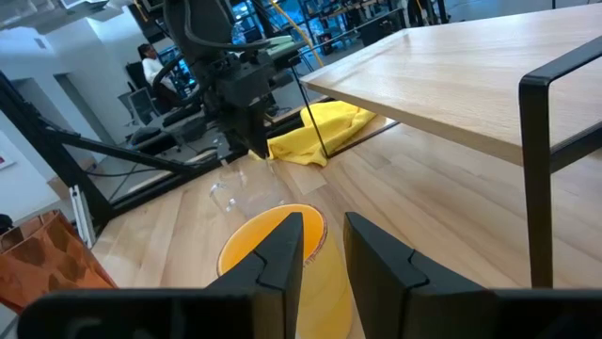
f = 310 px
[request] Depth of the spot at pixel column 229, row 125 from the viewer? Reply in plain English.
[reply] Measured from the camera, the spot at pixel column 229, row 125 is 416 millimeters away.
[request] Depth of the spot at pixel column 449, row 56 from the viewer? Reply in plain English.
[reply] Measured from the camera, the spot at pixel column 449, row 56 is 276 millimeters away.
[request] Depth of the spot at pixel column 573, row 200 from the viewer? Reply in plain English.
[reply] Measured from the camera, the spot at pixel column 573, row 200 is 279 millimeters away.
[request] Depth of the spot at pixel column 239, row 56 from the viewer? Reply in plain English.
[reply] Measured from the camera, the spot at pixel column 239, row 56 is 385 millimeters away.
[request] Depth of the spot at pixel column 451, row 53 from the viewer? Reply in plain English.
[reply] Measured from the camera, the spot at pixel column 451, row 53 is 282 millimeters away.
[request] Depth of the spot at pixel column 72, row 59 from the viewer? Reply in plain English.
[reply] Measured from the camera, the spot at pixel column 72, row 59 is 4758 millimeters away.
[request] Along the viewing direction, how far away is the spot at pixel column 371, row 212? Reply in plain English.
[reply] The camera depth at the spot at pixel column 371, row 212 is 373 millimeters.
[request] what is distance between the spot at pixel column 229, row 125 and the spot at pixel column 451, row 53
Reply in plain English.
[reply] The straight-line distance between the spot at pixel column 229, row 125 and the spot at pixel column 451, row 53 is 277 millimeters.
